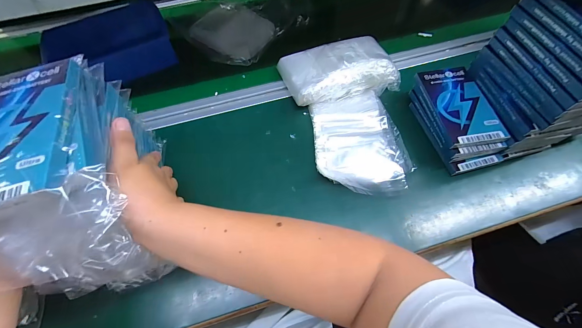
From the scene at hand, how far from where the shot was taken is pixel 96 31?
0.48m

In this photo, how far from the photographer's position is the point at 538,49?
0.936 ft

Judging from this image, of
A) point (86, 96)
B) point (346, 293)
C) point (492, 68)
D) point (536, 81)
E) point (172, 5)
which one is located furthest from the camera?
point (172, 5)

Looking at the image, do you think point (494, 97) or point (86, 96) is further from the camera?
point (494, 97)

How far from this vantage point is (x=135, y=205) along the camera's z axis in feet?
0.68

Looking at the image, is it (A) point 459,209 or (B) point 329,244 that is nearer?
(B) point 329,244

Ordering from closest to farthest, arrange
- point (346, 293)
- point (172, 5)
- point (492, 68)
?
point (346, 293) < point (492, 68) < point (172, 5)

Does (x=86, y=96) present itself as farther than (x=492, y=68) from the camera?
No

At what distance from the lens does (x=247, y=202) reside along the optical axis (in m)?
0.34

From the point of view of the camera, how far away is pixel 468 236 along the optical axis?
322 millimetres

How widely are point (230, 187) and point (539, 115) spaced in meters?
0.40

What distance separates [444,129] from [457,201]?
102 millimetres

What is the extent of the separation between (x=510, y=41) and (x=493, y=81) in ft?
0.16

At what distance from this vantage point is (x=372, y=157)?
1.214 ft

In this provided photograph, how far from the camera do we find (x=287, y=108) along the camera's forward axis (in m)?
0.43

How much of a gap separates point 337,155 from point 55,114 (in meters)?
0.31

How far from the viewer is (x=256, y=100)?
0.44 m

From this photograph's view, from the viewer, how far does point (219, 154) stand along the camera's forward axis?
38.7 centimetres

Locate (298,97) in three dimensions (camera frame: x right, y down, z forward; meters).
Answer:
(0.011, -0.107, 0.397)

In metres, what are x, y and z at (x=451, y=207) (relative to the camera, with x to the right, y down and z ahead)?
(0.221, 0.059, 0.342)

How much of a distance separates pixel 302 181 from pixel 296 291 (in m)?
0.18

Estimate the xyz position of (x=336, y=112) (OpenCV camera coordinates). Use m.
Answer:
(0.074, -0.085, 0.406)

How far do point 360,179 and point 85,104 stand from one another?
1.061 ft
